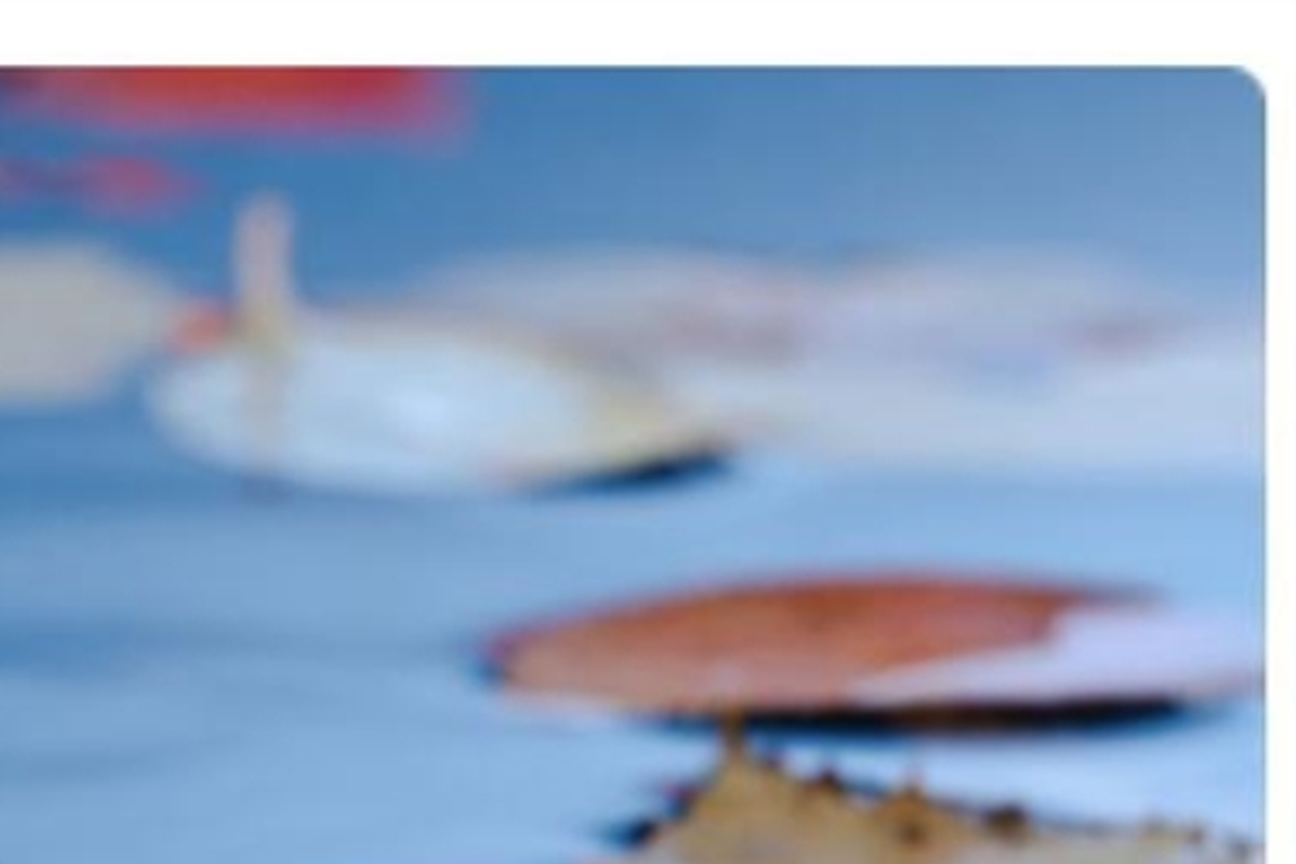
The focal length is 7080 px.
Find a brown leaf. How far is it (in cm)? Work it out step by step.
Location: (879, 649)
Edge pixels: (488, 649), (1249, 649)
Size in pixels = 1249 - 488 = 761 px
True size ~ 4.6 cm
Distance from the camera = focal length * true size / size in pixels = 7080 * 4.6 / 761 = 42.8 cm
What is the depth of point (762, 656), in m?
0.424
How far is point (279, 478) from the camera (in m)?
0.475
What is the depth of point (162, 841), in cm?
38.6
